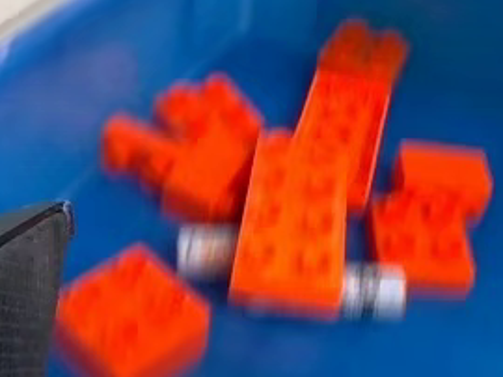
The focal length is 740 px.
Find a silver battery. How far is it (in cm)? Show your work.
Pixel: (375, 288)
Opposite edges: (373, 264), (373, 320)
Size in the image = 320 - 264 = 56 px
Real size ~ 1.7 cm
Distance = focal length * real size / size in the image = 740 * 1.7 / 56 = 22.5 cm
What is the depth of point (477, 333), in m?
0.224
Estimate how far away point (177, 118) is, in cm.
26.6
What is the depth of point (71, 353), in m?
0.195
